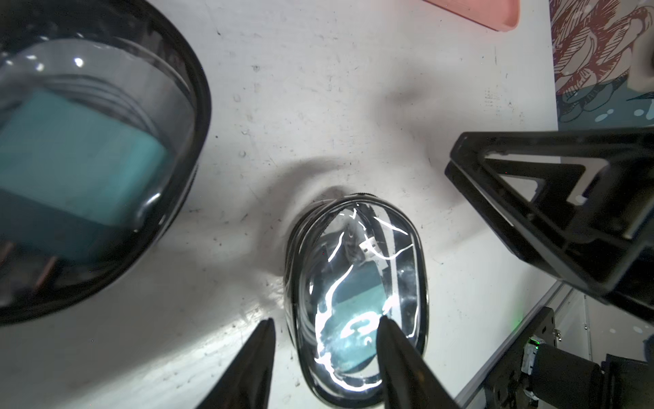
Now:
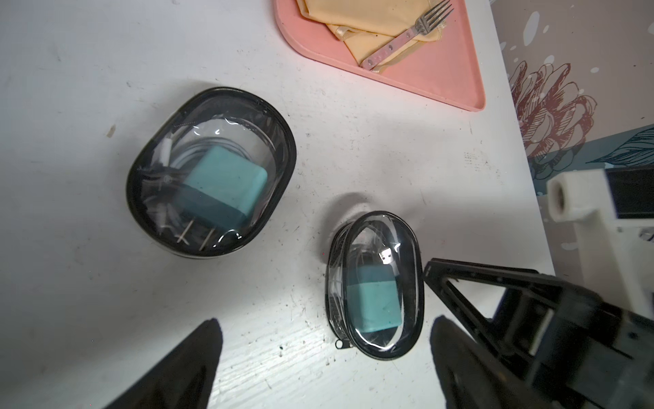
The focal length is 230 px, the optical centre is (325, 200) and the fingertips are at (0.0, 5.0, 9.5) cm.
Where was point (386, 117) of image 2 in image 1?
[383, 38]
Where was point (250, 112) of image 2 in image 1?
[103, 18]
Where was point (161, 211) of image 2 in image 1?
out of view
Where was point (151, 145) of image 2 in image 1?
out of view
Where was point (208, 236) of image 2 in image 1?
[47, 270]
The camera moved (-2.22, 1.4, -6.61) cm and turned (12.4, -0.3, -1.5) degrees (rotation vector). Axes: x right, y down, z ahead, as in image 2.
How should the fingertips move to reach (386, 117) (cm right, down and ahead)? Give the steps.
Same point in image 1: (383, 38)
Lens distortion: small, but non-square pixels can throw off triangulation
Depth by eye ≈ 27.7 cm
Right of the camera ≈ 7.3 cm
Down from the camera ≈ -9.3 cm
From the fingertips = (right, down, depth) − fingertips = (7.3, -9.3, 27.7) − (0.0, 5.0, 9.5) = (7.3, -14.3, 18.2) cm
Would the fingertips close on that exact spot? no
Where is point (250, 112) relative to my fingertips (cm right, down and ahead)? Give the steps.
Same point in image 1: (103, 18)
Lens distortion: small
Without the rotation = (103, 18) rotated by (-12.4, 0.3, 1.5) degrees = (137, 84)
Shift in x = 137 − 250 = -113 px
Pixels from centre = 137 − 325 = -188 px
Depth = (focal length × move right − pixels from centre × move ahead) / shift = (230 × (-2.22) − (-188) × (-6.61)) / (-113) = (-510.6 − 1242.68) / (-113) = -1753.28 / (-113) = 15.5 cm
Right of the camera ≈ -5.0 cm
Down from the camera ≈ -5.5 cm
From the fingertips = (right, down, depth) − fingertips = (-5.0, -5.5, 15.5) − (0.0, 5.0, 9.5) = (-5.0, -10.5, 6.0) cm
Would the fingertips close on that exact spot? no
